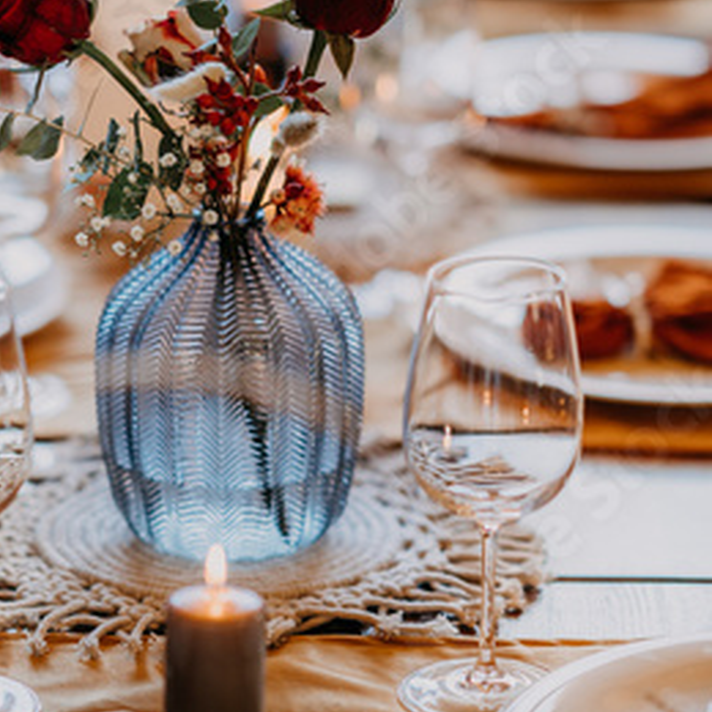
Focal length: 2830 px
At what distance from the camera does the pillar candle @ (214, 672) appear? 3.7 ft
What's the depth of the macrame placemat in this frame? 4.4 ft
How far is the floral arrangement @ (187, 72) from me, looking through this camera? 4.3 ft
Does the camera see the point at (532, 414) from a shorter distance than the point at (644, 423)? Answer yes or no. yes
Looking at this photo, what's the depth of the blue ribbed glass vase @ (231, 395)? 4.4 ft
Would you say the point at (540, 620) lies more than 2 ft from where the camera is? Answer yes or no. yes
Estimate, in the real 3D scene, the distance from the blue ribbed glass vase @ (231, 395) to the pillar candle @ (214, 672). 0.8 ft
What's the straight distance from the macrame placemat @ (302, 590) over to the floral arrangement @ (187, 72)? 0.8 ft
